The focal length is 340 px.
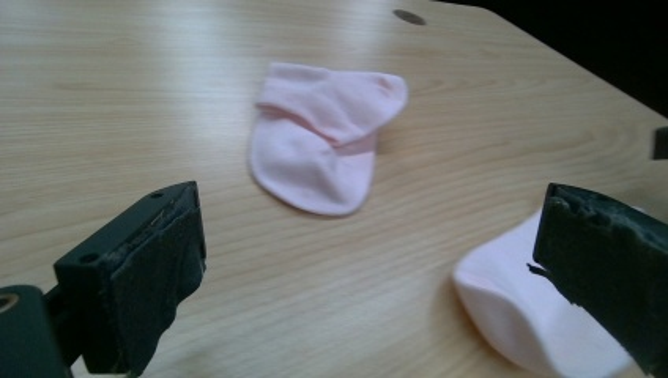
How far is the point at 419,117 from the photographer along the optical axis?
0.278 m

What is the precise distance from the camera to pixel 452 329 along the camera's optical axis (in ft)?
0.495

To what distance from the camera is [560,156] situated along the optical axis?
0.294 m

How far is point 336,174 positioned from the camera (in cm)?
18.6

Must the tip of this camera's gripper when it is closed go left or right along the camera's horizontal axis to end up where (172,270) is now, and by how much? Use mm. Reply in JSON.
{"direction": "left", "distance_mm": 45}

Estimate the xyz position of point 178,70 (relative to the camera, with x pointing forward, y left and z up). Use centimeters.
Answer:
(23.6, 10.8, 8.3)

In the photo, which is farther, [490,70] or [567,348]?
[490,70]

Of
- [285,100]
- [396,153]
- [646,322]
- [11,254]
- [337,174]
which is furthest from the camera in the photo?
[396,153]

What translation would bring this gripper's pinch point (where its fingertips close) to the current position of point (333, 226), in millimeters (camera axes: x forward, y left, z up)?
(61, 10, -11)

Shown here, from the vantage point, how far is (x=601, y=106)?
41.6cm

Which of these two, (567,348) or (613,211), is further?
(567,348)

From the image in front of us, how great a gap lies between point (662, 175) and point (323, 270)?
360 millimetres

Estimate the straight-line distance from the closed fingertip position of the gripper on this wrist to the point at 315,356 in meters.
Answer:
0.060

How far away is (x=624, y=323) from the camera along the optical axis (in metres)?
0.067

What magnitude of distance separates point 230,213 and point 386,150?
4.58 inches

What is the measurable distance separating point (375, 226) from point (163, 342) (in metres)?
0.109

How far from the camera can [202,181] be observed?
172 millimetres

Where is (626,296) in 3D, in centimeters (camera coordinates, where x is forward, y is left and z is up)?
(6.7, -5.7, -2.1)

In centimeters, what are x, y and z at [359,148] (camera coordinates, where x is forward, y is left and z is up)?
(21.9, -1.6, 2.6)

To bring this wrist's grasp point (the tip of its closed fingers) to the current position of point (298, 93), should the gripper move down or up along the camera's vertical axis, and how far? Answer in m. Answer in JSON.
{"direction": "up", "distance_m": 0.066}

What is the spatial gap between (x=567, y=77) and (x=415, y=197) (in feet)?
1.325

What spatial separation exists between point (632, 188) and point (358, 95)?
0.255 metres

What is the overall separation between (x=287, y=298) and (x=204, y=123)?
0.120 metres

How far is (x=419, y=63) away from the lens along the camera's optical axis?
35.9 cm

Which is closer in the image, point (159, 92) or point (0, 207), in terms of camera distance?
point (0, 207)

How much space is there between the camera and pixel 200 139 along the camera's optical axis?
0.634 ft

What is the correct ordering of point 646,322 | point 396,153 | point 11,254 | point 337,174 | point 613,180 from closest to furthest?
point 646,322 < point 11,254 < point 337,174 < point 396,153 < point 613,180
